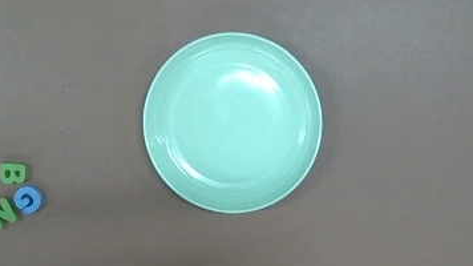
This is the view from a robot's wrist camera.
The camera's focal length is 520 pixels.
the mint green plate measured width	0.20 m.
